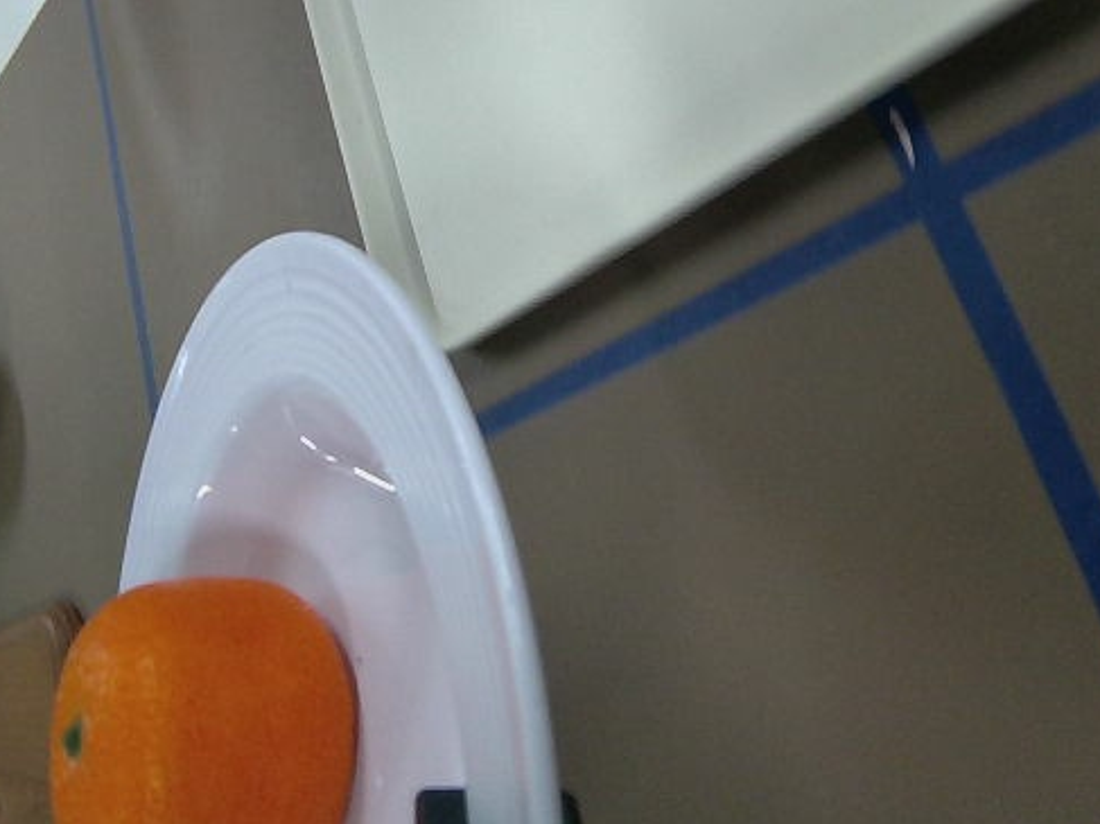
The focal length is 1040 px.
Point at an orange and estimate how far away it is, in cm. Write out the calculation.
Position in the image: (208, 691)
Edges: (55, 703), (355, 703)
Apparent span = 355 - 55 = 300 px
Physical span ≈ 5.9 cm
Depth = focal length × physical span / apparent span = 1040 × 5.9 / 300 = 20.5 cm
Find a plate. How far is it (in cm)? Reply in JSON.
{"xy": [312, 466], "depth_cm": 22.0}
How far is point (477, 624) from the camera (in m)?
0.129
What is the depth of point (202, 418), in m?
0.240
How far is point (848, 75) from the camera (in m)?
0.270
